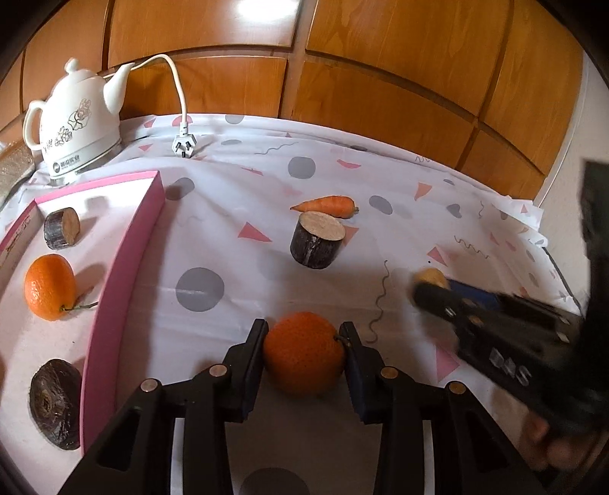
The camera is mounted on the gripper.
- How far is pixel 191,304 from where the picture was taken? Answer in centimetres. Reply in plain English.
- It's about 12.3 centimeters away.
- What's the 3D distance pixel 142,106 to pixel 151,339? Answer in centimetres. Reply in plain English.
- Straight line: 44.1 centimeters.
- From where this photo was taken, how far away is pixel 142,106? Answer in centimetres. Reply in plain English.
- Its depth is about 28.5 centimeters.
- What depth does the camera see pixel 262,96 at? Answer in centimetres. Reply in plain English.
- The camera is 31.6 centimeters from pixel 262,96.
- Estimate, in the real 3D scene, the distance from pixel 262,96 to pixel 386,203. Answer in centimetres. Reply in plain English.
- Just about 27.5 centimeters.
